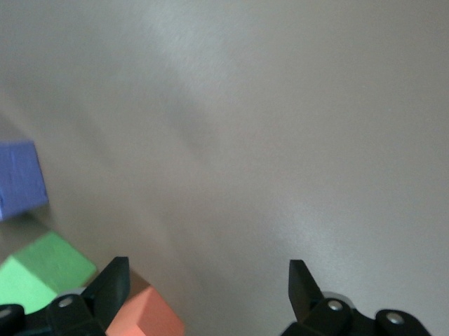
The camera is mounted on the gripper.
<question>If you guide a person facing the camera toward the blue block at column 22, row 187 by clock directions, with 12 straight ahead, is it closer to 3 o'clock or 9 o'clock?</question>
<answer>3 o'clock</answer>
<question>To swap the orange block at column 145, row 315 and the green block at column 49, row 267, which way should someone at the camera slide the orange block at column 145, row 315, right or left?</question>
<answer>left</answer>
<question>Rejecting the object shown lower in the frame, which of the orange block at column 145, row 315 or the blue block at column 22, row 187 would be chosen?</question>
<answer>the blue block</answer>
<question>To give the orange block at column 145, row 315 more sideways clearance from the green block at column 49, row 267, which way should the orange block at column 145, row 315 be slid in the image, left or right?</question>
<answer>right</answer>
